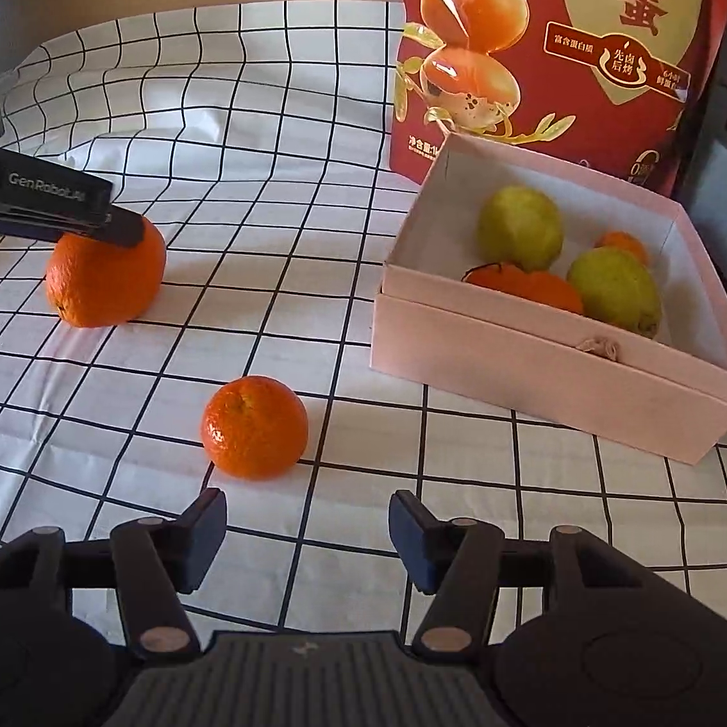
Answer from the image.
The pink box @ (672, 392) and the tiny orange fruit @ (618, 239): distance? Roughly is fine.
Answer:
It's about 157 mm.
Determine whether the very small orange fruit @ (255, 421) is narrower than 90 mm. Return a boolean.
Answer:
true
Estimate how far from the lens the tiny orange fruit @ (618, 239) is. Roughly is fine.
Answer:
I'd estimate 277 mm.
